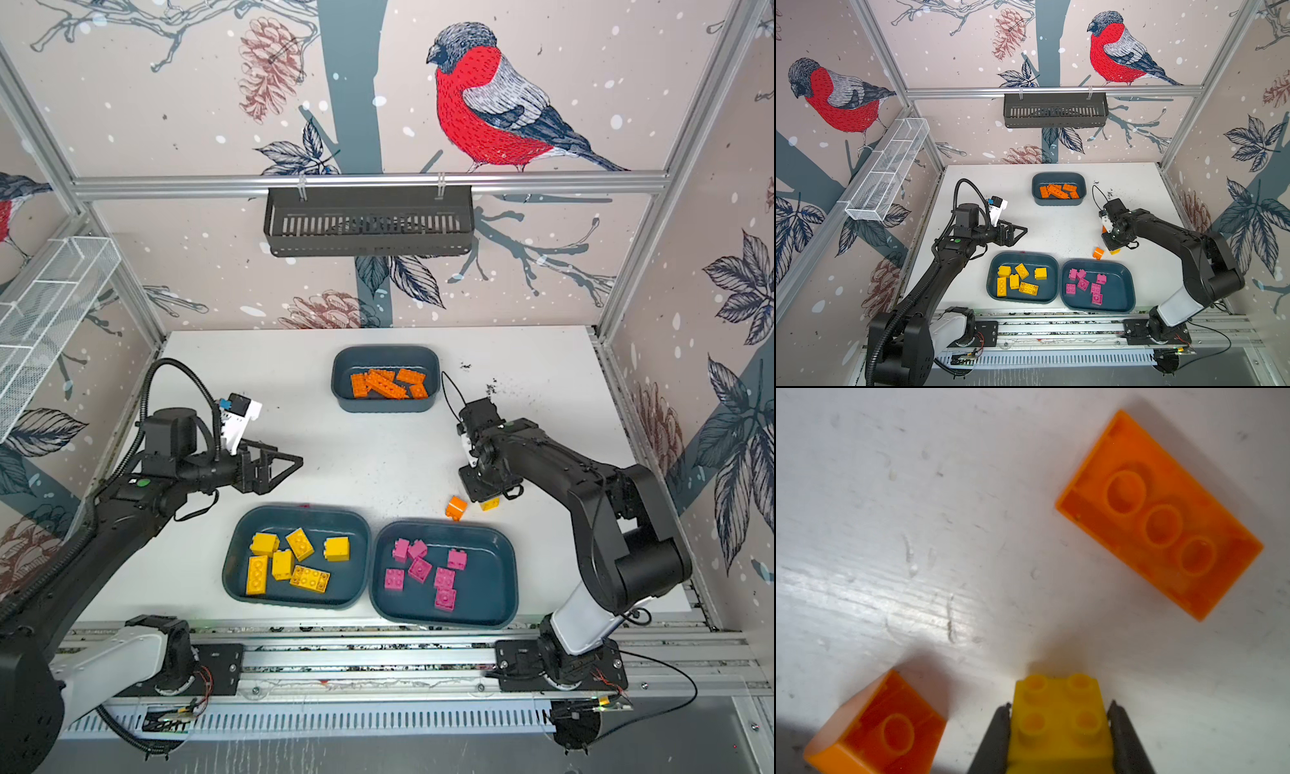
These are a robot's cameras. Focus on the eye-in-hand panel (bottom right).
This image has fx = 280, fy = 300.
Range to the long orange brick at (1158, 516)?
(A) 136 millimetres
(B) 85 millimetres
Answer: B
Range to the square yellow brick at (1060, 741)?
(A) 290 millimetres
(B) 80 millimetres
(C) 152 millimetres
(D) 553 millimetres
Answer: B
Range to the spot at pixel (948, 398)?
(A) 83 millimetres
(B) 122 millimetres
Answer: A
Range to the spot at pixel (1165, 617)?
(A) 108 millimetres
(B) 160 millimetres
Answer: A
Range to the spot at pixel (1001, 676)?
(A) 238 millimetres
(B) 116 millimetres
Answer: B
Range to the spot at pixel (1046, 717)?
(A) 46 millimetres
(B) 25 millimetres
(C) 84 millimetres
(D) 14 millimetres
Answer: C
